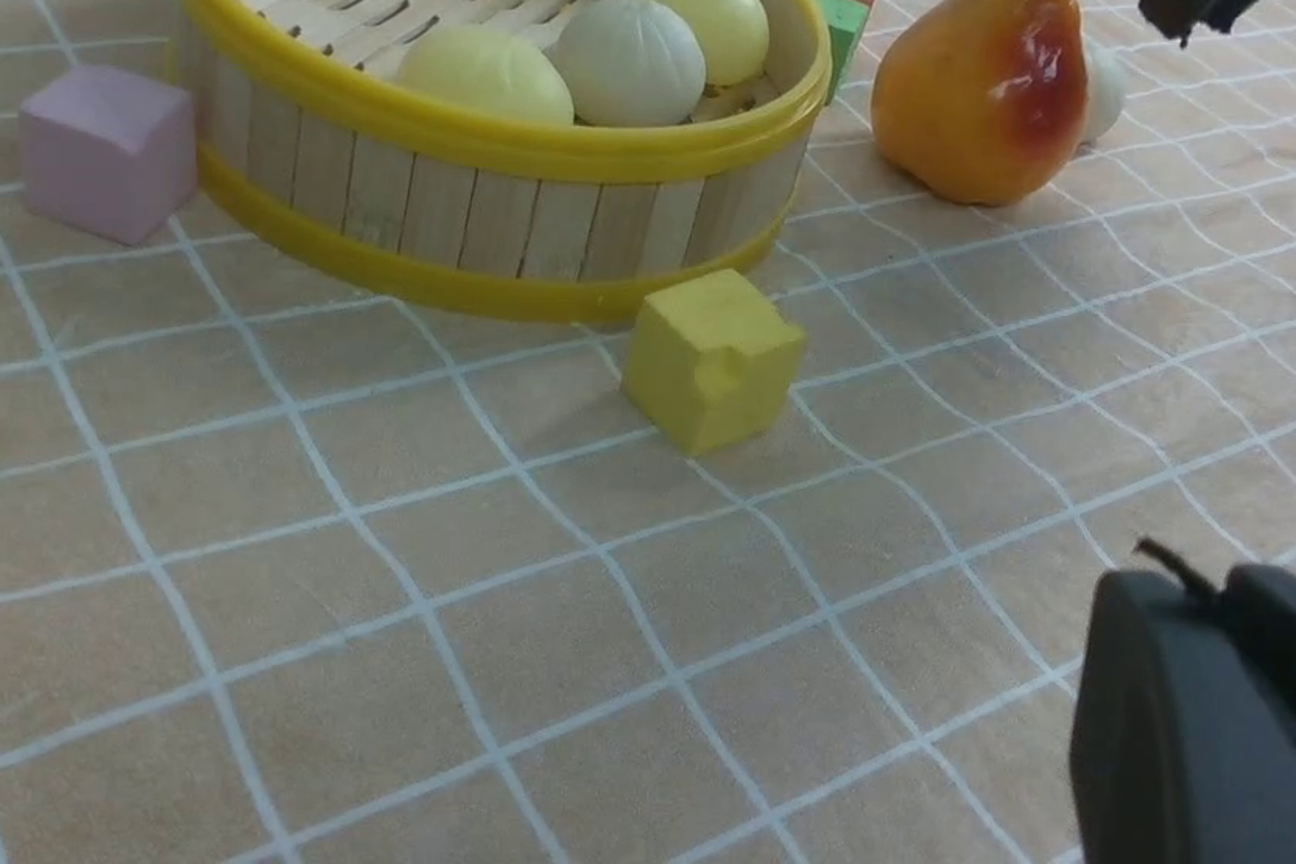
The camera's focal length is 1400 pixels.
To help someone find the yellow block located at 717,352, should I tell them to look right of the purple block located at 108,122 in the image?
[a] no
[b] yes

b

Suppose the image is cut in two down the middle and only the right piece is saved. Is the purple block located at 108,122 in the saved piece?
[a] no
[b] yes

a

